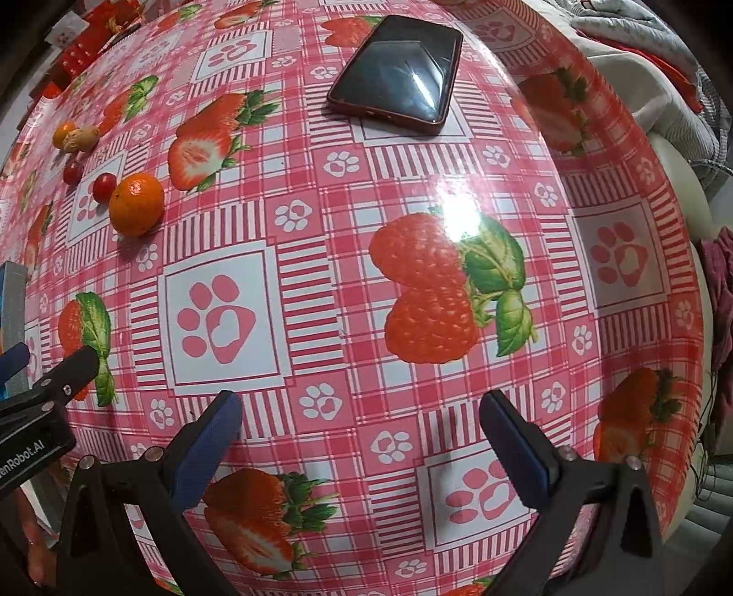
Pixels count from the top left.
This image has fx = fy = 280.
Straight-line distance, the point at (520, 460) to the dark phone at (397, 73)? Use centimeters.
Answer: 25.3 cm
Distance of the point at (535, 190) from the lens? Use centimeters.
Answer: 16.4 cm
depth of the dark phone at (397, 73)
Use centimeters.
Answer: 16.0 cm
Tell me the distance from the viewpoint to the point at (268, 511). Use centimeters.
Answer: 14.1 cm
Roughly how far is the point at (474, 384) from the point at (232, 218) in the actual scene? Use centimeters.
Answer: 17.9 cm
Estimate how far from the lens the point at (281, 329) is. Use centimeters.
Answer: 15.3 cm
